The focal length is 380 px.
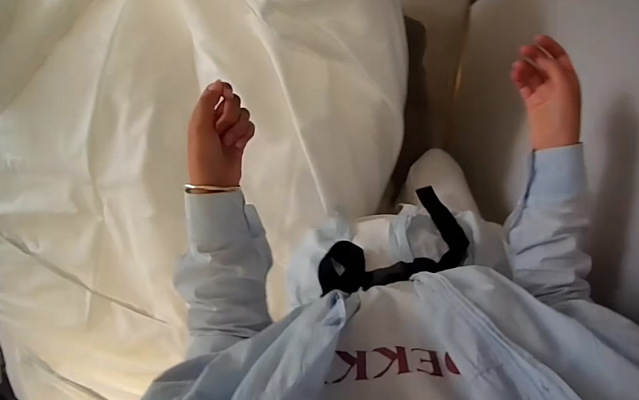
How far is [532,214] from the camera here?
1.184 ft

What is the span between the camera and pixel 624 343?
0.187 metres

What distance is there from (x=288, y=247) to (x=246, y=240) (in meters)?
0.354

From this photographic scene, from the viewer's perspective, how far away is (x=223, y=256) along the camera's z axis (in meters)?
0.371

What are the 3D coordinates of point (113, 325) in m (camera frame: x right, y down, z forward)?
(-0.560, 0.349, 0.879)

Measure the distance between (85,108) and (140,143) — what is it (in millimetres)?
181

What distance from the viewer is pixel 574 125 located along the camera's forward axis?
12.87 inches

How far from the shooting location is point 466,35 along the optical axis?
121.4 centimetres

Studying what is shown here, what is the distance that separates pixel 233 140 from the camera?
39.6 centimetres

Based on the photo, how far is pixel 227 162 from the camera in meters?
0.390

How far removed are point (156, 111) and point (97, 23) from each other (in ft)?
0.885

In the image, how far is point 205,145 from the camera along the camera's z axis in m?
0.365

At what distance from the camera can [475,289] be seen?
30.0cm

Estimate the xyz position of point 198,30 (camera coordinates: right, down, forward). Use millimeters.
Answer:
(-239, -318, 653)

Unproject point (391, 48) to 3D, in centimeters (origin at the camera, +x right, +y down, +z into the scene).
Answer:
(12.5, -26.5, 62.2)
